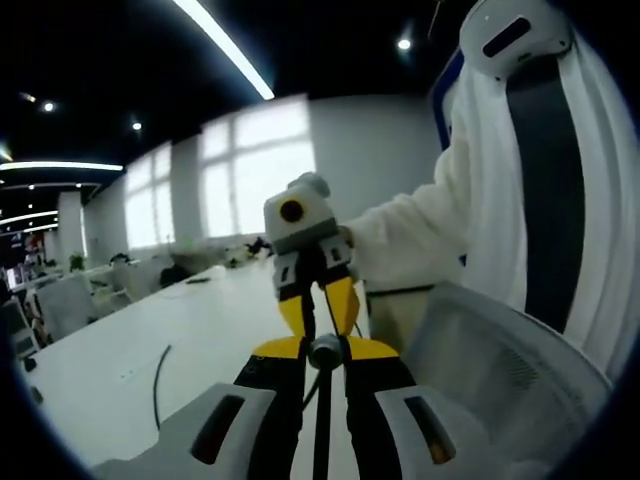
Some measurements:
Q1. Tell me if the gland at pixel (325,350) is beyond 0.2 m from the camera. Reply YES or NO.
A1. NO

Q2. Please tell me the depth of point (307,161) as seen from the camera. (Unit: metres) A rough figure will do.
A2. Depth: 2.42 m.

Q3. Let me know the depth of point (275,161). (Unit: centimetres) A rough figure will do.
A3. Approximately 246 cm.

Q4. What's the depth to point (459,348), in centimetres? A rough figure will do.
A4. 19 cm from the camera.

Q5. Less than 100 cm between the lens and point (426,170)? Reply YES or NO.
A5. NO

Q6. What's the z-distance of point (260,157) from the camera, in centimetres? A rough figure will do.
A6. Maybe 247 cm.

